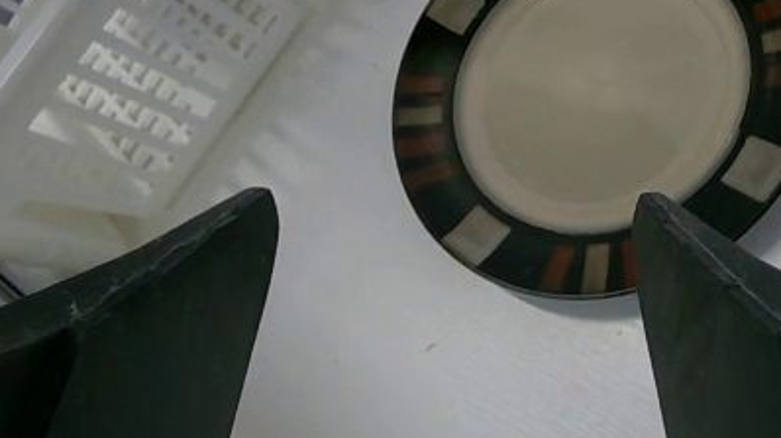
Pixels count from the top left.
Does the right side of the frame lie nearer to the white dish rack at [20, 120] than the left side does?
1. yes
2. no
2. no
To get the white dish rack at [20, 120] centred in the shot as soon as possible, should the camera turn left or right?
1. right
2. left
2. left
